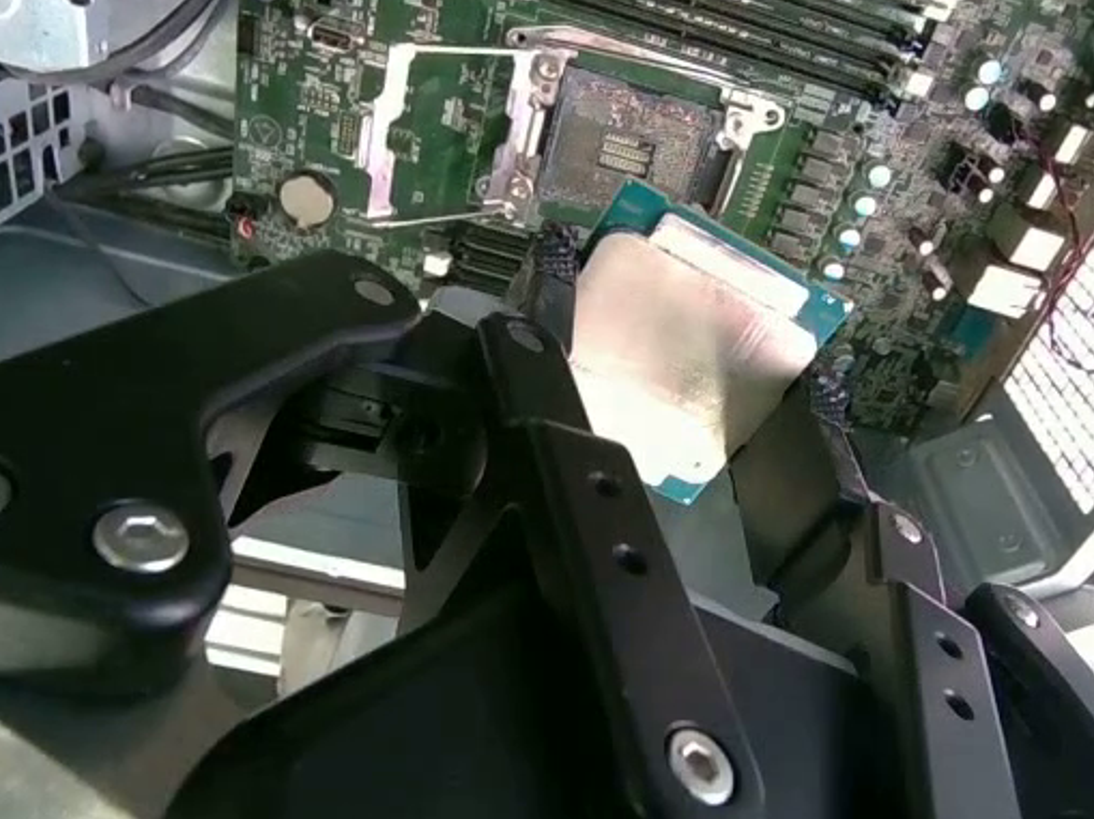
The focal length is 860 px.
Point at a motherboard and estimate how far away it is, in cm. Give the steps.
Location: (824, 67)
Endpoints: (235, 164), (1028, 164)
Size in the image = 1028 − 235 = 793 px
True size ≈ 29.9 cm
Distance from the camera = focal length × true size ÷ size in the image = 860 × 29.9 ÷ 793 = 32.4 cm
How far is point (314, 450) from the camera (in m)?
0.101
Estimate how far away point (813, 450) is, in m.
0.138
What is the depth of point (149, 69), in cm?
31.5
